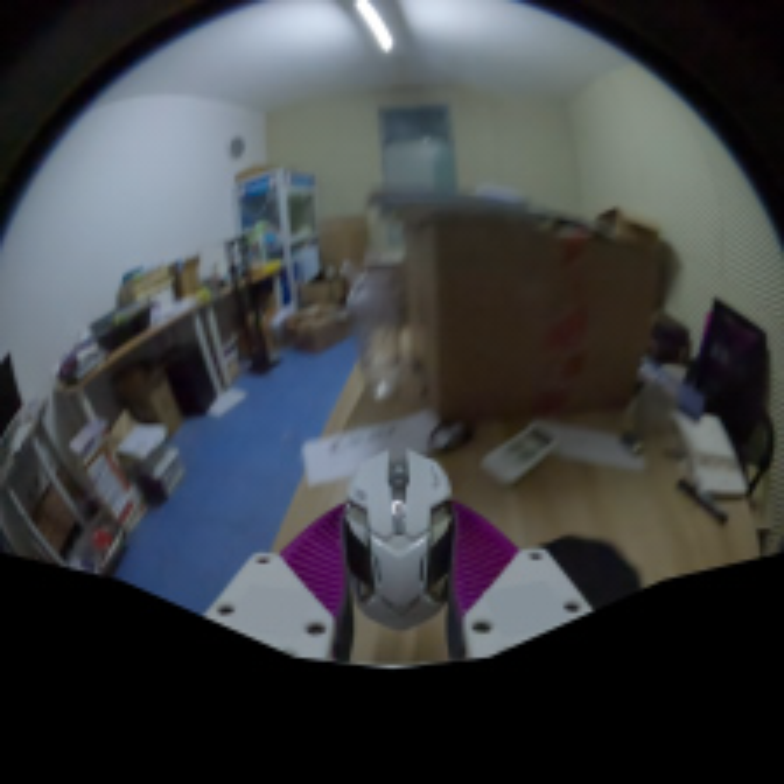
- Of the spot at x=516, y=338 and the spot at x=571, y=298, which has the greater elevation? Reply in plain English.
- The one that's higher is the spot at x=571, y=298.
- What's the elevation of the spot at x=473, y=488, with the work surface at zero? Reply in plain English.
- Measured up from the work surface, the spot at x=473, y=488 is at 0.0 cm.
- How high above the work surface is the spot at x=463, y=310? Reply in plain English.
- The spot at x=463, y=310 is 19.0 cm above the work surface.
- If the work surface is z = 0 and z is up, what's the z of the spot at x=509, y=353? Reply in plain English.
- Relative to the work surface, the height of the spot at x=509, y=353 is 12.5 cm.
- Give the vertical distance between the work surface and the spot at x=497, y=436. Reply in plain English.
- The spot at x=497, y=436 is 0.0 cm above the work surface.
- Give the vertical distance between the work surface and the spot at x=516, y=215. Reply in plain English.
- Measured up from the work surface, the spot at x=516, y=215 is at 32.2 cm.
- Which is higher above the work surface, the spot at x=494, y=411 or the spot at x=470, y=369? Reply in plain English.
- The one that's higher is the spot at x=470, y=369.
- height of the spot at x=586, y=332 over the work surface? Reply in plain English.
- Measured up from the work surface, the spot at x=586, y=332 is at 15.9 cm.
